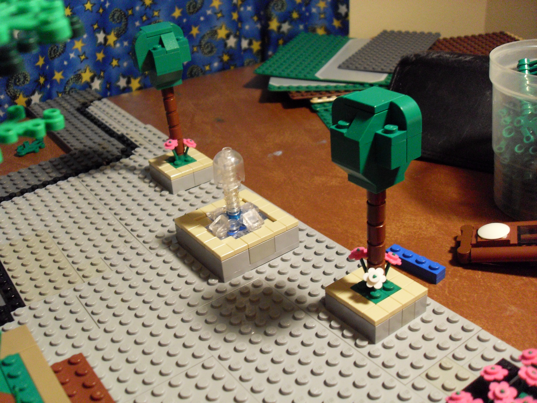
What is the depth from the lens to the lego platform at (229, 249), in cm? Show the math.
Edges: (190, 253), (287, 213)
Physical size across the line of sight ≈ 5.7 cm
Apparent size = sqrt((287 - 190)^2 + (253 - 213)^2) = 105 px
Focal length ≈ 570 px
Depth = focal length * physical size / apparent size = 570 * 5.7 / 105 = 30.9 cm
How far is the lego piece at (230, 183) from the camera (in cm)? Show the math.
Edges: (227, 147), (232, 216)
Physical size across the line of sight ≈ 3.6 cm
Apparent size = sqrt((232 - 227)^2 + (216 - 147)^2) = 69 px
Depth = focal length * physical size / apparent size = 570 * 3.6 / 69 = 29.7 cm
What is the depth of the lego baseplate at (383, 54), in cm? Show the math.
Edges: (338, 67), (440, 35)
Physical size across the line of sight ≈ 10.6 cm
Apparent size = sqrt((440 - 338)^2 + (67 - 35)^2) = 107 px
Depth = focal length * physical size / apparent size = 570 * 10.6 / 107 = 56.5 cm
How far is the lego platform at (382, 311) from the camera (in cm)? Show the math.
Edges: (325, 304), (426, 304)
Physical size across the line of sight ≈ 4.6 cm
Apparent size = 426 - 325 = 101 px
Depth = focal length * physical size / apparent size = 570 * 4.6 / 101 = 26.0 cm
